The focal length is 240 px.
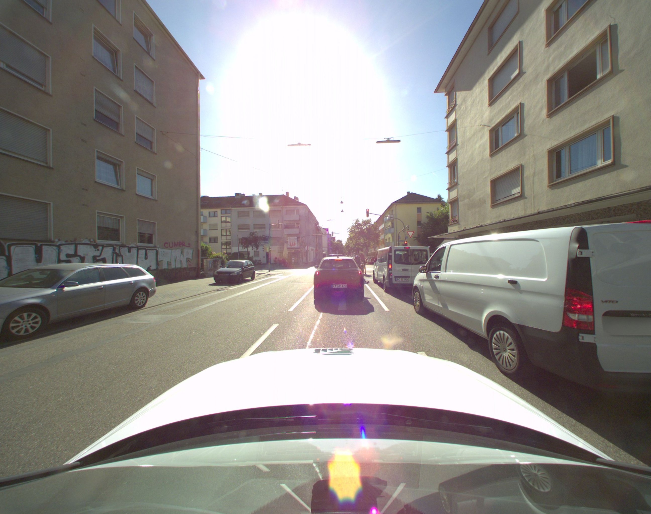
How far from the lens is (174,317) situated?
6465 mm

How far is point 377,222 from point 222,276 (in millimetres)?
66266

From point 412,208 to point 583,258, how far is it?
50.5 m

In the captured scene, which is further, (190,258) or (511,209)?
(190,258)

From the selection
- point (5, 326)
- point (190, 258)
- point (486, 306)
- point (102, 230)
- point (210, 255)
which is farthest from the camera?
point (210, 255)

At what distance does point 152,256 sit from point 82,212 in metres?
4.19

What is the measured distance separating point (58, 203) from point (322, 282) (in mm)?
10796

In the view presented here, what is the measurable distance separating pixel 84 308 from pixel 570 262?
31.0 ft

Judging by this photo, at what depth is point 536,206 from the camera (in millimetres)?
10283

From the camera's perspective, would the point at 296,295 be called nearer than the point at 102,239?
Yes

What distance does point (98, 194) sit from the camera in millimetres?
11053

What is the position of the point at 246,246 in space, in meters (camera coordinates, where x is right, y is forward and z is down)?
(-14.44, 42.08, -1.50)

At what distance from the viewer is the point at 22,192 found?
8.39 metres

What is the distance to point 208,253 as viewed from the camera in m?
21.9

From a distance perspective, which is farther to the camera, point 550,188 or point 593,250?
point 550,188

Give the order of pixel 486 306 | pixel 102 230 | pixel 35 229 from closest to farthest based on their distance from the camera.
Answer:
pixel 486 306
pixel 35 229
pixel 102 230

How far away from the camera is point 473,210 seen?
49.8ft

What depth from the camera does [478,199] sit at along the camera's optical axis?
577 inches

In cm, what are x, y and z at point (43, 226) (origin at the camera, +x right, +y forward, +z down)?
(-1064, 904, -106)

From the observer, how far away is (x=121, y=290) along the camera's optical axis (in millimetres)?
7158

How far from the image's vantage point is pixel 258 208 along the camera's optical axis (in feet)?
169

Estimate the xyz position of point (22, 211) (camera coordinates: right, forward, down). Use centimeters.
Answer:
(-1068, 845, -151)

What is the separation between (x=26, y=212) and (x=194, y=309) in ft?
23.8
